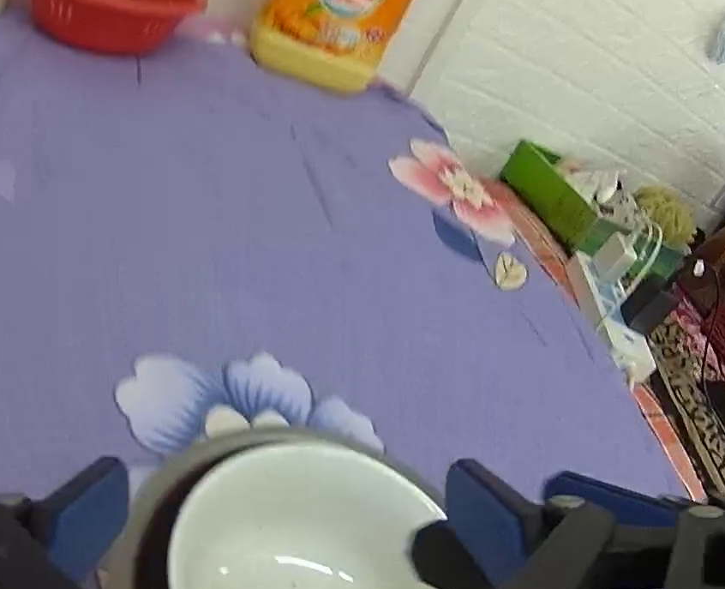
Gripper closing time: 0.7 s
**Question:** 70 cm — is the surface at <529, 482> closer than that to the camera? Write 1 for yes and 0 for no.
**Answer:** 1

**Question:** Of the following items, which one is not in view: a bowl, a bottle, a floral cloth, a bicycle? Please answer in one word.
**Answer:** Bicycle

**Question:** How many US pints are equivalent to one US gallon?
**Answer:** Eight pints

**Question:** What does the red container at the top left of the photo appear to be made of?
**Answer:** The red container appears to be made of plastic.

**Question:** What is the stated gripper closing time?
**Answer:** 0.7 seconds

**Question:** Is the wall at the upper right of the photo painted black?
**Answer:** No, the wall at the upper right is white.

